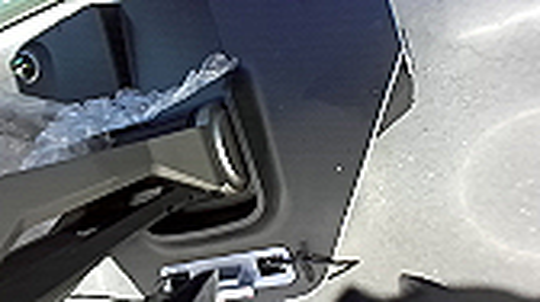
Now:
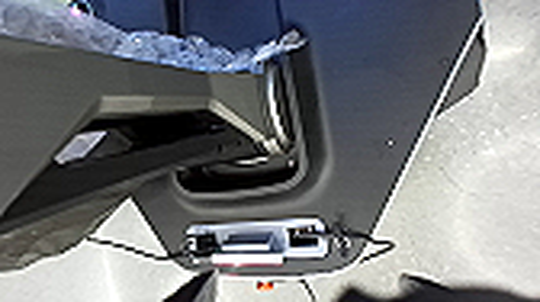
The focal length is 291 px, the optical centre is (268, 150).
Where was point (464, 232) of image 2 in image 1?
[426, 228]
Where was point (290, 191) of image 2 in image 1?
[251, 226]
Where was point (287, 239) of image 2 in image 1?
[256, 270]
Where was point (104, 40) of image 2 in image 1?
[45, 118]
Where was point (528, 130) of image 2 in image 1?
[468, 128]
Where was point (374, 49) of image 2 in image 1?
[313, 85]
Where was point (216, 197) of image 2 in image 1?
[185, 237]
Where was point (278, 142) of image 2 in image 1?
[231, 185]
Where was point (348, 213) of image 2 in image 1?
[309, 238]
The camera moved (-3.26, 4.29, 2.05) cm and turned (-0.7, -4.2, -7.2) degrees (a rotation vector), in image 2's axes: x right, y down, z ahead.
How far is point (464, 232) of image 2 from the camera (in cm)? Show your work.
Match in image 1: (426, 228)
Lens distortion: small
Corrected for the turn = (426, 228) rotated by (0.7, 4.2, 7.2) degrees = (443, 249)
Parallax in x = 443 − 464 = -21 px
Pixels from centre = 443 − 268 = 175 px
Depth = (focal length × move right − pixels from centre × move ahead) ÷ parallax = (291 × (-3.26) − 175 × 2.05) ÷ (-21) = (-948.66 − 358.75) ÷ (-21) = -1307.41 ÷ (-21) = 62.3 cm
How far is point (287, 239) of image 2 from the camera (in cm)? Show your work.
Match in image 1: (256, 270)
Lens distortion: small
Corrected for the turn = (256, 270) rotated by (0.7, 4.2, 7.2) degrees = (263, 265)
Parallax in y = 265 − 239 = 26 px
Pixels from centre = 265 − 150 = 115 px
Depth = (focal length × move down − pixels from centre × move ahead) ÷ parallax = (291 × 4.29 − 115 × 2.05) ÷ 26 = (1248.39 − 235.75) ÷ 26 = 1012.64 ÷ 26 = 38.9 cm
